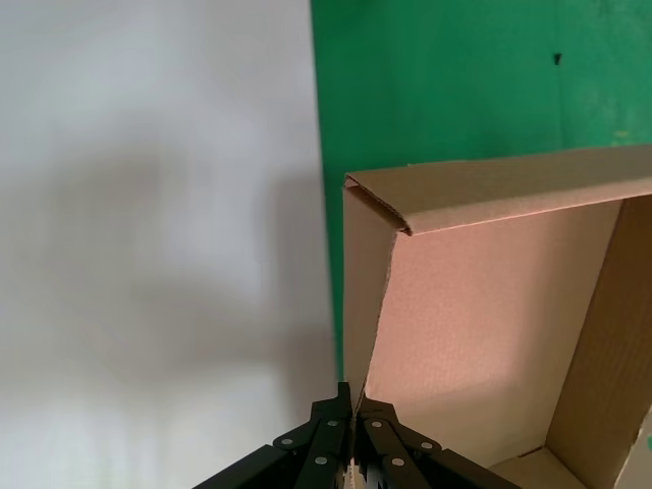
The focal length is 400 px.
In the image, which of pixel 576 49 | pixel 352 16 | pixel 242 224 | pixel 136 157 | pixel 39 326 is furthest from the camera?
pixel 576 49

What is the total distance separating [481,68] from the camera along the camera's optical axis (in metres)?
0.370

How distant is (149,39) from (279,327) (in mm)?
190

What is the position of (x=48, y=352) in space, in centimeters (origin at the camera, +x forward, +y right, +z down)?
(20.2, -14.3, 5.4)

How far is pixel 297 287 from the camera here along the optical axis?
271 millimetres

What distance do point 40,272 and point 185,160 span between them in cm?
9.6

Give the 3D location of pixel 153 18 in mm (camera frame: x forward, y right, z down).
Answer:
(228, -101, -132)

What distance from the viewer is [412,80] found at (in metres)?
0.328

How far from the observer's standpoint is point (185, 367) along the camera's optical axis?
235 mm

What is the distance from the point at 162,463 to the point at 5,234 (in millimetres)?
149

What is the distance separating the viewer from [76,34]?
8.23 inches

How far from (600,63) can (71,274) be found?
22.98 inches

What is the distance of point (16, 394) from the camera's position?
0.643 ft

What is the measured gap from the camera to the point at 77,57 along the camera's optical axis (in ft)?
0.685

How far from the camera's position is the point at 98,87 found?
8.38 inches

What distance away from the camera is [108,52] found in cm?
21.6

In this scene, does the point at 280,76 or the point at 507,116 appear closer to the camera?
the point at 280,76

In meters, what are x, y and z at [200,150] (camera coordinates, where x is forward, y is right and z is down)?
(0.240, -0.077, -0.058)

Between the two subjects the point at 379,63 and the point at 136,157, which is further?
the point at 379,63

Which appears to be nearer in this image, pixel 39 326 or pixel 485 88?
pixel 39 326

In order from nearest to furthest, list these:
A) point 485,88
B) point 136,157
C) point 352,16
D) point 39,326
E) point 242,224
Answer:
point 39,326, point 136,157, point 242,224, point 352,16, point 485,88

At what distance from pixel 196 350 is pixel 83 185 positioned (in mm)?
111

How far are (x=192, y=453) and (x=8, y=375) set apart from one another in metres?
0.106
